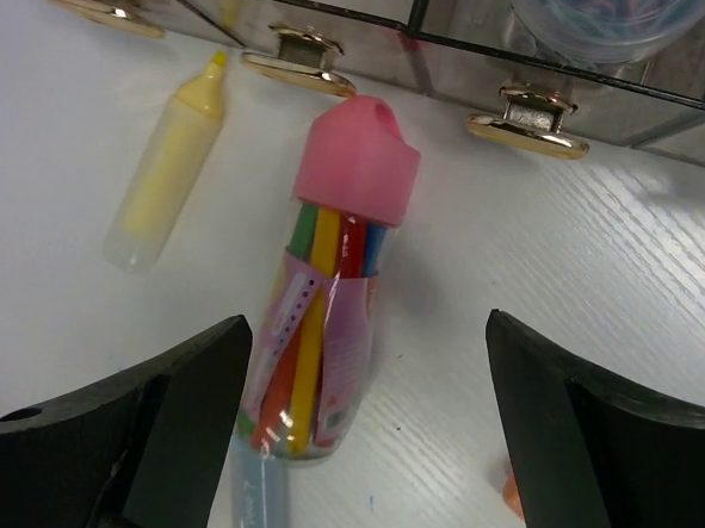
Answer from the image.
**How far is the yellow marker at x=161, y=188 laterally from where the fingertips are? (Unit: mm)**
88 millimeters to the left

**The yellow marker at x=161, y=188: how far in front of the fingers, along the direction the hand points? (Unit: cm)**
7.1 centimeters

